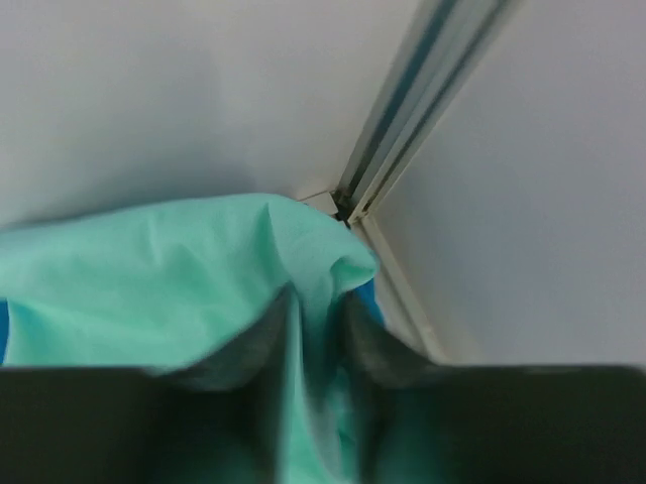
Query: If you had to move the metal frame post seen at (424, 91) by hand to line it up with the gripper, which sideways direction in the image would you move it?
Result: left
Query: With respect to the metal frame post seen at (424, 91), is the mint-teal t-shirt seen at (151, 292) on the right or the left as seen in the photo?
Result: left
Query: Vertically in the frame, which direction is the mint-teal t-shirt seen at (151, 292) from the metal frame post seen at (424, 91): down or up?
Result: down
